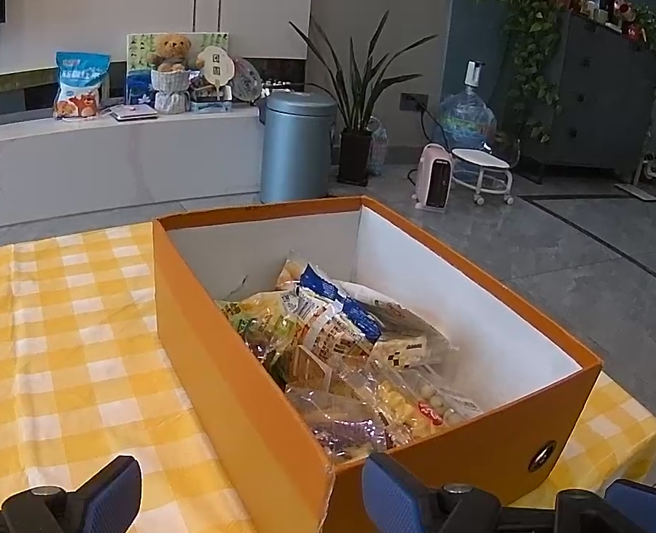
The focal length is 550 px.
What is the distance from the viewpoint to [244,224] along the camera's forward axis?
0.460m

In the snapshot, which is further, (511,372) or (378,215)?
(378,215)

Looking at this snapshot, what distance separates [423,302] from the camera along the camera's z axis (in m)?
0.474

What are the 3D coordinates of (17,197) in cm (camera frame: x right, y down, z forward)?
(-96.7, -24.3, 152.0)

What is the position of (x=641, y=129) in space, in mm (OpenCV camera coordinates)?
(2010, -918, 2990)

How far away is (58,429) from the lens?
0.356 metres

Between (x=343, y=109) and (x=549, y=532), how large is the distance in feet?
7.061

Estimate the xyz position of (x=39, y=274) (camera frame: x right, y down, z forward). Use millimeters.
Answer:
(-319, 2, 549)

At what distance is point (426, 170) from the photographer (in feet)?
6.534

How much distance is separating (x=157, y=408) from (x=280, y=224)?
190 millimetres

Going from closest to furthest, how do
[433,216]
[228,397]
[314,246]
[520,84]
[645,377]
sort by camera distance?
[228,397]
[314,246]
[645,377]
[433,216]
[520,84]

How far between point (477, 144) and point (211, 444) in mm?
2232

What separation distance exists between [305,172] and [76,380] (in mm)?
1472

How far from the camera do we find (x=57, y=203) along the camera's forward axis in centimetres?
160.0

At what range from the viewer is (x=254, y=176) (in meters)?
1.929

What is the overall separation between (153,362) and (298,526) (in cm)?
23.7

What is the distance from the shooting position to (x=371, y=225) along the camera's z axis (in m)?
0.516

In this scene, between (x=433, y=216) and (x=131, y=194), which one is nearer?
(x=131, y=194)

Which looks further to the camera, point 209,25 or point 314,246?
point 209,25

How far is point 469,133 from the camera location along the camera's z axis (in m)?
2.350

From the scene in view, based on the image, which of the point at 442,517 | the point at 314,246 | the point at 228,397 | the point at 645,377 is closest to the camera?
the point at 442,517

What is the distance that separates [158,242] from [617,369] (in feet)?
4.097

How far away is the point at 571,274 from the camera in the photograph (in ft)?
5.640
